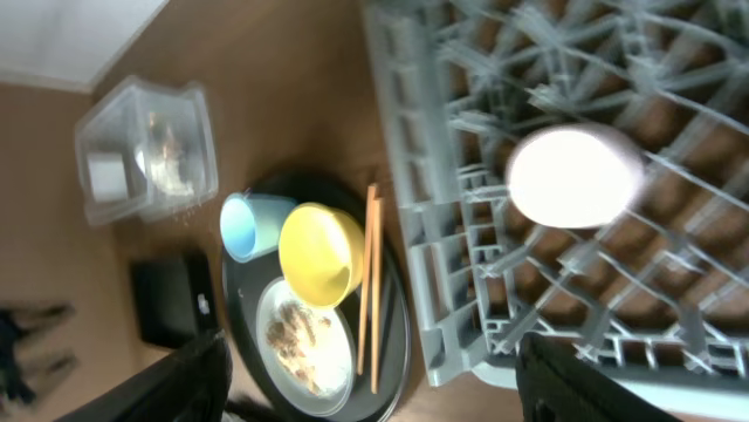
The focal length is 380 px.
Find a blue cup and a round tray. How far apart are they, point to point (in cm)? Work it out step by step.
Blue cup: at (255, 212), depth ≈ 44.3 cm
Round tray: at (306, 186), depth ≈ 49.7 cm
Offset in the image plane ≈ 6.0 cm
Depth offset = 49.7 - 44.3 = 5.4 cm
Straight-line distance = sqrt(offset in the image plane^2 + depth offset^2) = sqrt(6.0^2 + 5.4^2) = 8.1 cm
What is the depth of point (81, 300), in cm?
90.2
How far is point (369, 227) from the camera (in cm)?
41.8
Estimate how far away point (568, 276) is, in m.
0.307
